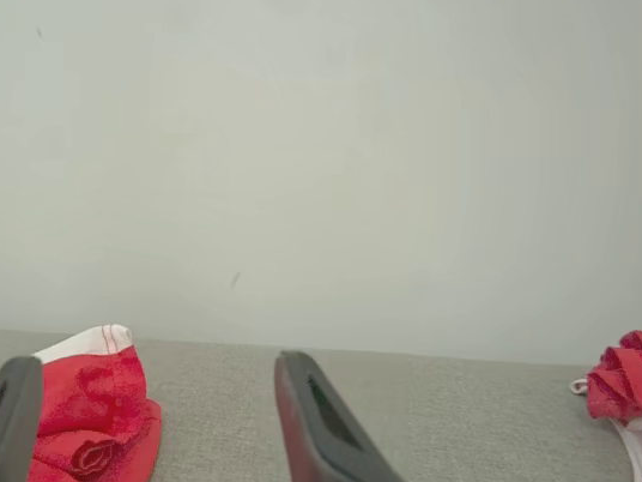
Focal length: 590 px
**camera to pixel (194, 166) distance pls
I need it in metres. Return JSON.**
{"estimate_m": 0.579}

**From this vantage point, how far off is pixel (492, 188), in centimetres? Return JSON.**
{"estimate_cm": 57.4}

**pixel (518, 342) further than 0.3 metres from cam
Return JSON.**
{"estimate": true}

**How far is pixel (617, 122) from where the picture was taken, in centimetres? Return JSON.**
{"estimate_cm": 55.9}

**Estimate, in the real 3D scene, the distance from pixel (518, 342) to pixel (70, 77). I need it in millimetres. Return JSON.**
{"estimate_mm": 500}

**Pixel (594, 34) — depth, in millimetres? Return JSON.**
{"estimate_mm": 546}

